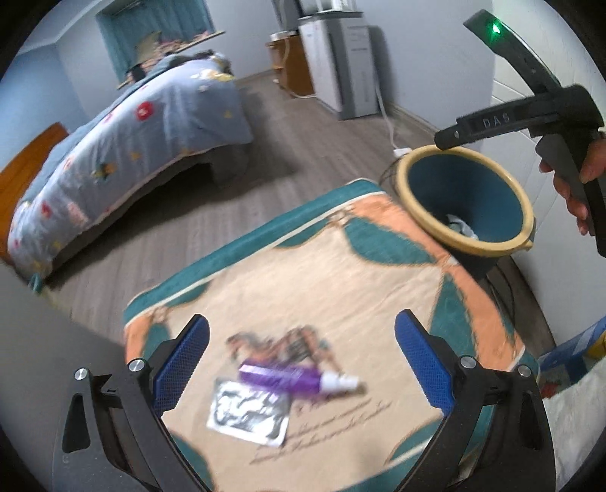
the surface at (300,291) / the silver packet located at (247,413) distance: 167 millimeters
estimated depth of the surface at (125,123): 594 millimeters
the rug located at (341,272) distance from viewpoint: 298 millimeters
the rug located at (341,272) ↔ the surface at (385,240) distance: 75 millimeters
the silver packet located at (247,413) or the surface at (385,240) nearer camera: the silver packet located at (247,413)
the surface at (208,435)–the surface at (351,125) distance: 1235 millimeters
